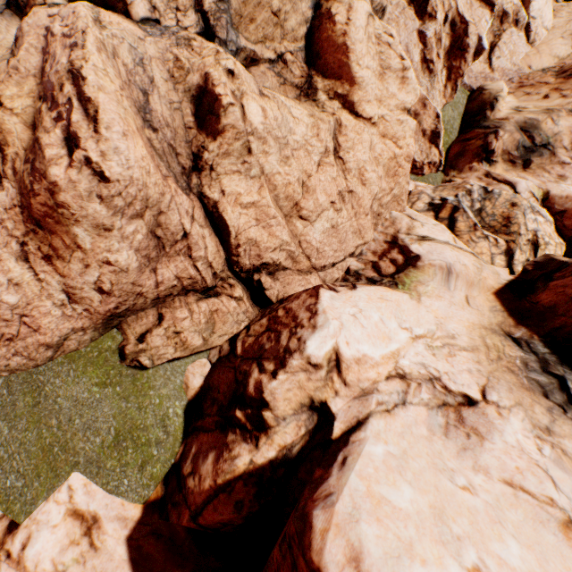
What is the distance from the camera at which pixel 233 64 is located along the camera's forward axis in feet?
20.1

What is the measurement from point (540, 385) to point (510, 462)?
2132 mm

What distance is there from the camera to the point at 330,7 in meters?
6.84

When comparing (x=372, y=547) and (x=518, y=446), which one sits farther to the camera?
(x=518, y=446)

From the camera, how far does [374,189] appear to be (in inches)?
313

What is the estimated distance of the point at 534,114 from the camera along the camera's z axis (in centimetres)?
1012

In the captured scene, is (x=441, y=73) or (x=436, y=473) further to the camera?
(x=441, y=73)

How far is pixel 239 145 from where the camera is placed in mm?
6453

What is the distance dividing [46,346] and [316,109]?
856 centimetres

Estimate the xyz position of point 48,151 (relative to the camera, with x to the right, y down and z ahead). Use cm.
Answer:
(-405, -229, 488)

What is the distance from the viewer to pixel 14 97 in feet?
17.8

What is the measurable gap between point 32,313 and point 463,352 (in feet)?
30.7

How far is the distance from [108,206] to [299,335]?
430 centimetres

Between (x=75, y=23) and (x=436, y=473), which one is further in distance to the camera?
(x=75, y=23)

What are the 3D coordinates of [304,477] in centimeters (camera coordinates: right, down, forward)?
(29, 308, 459)

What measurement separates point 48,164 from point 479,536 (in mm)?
8415

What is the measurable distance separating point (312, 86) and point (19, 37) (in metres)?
6.40

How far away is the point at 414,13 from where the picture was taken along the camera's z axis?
9.37 meters

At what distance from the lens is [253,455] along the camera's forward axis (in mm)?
5176

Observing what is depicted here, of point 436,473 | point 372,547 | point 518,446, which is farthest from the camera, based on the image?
point 518,446

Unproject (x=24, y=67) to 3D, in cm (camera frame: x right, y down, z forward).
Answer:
(-510, -426, 558)

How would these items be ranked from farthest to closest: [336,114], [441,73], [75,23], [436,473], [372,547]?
[441,73]
[336,114]
[75,23]
[436,473]
[372,547]

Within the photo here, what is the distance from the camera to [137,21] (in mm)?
6090
